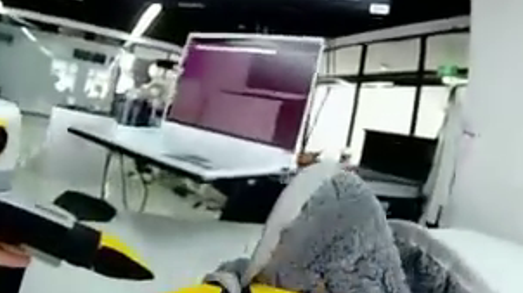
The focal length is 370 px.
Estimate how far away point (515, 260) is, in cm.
62.0
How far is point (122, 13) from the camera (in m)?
5.46
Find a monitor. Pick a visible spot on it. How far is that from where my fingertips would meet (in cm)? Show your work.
Where the fingertips would meet: pixel (258, 267), depth ~ 12.8 cm
Monitor: pixel (246, 84), depth ~ 74.3 cm
Forward = object depth - fingertip depth = 74.3 - 12.8 = 61.5 cm
Right of the fingertips ~ 2.7 cm
Down from the fingertips ~ -12.4 cm
Total distance = sqrt(forward**2 + right**2 + down**2) = sqrt(61.5**2 + 2.7**2 + (-12.4)**2) = 62.8 cm
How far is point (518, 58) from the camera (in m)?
2.04
